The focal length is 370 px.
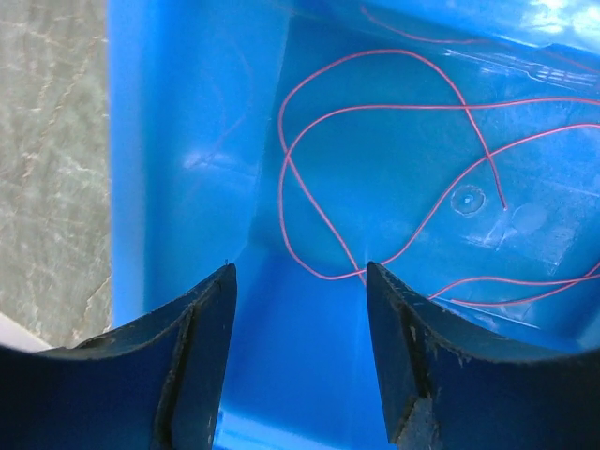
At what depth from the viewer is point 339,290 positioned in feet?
0.68

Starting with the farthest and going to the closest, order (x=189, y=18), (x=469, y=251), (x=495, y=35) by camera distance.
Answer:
(x=469, y=251) → (x=189, y=18) → (x=495, y=35)

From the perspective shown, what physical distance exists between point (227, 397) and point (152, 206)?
0.08 metres

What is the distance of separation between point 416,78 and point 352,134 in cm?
3.9

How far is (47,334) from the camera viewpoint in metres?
0.30

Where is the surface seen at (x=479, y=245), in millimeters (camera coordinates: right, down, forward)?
(94, 10, 199)

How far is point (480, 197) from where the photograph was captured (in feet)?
0.62

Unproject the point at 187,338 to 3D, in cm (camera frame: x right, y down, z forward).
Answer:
(-2.8, 2.7, 8.6)

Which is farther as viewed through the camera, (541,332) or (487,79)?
(541,332)

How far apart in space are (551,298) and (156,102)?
0.723 ft

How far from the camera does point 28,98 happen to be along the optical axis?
21.5 cm

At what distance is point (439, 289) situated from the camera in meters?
0.21

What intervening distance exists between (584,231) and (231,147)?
179 millimetres

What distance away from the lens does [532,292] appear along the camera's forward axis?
204mm

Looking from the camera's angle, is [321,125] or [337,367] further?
[321,125]

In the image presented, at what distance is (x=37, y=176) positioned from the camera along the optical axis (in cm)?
23.8

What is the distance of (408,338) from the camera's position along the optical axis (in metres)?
0.09
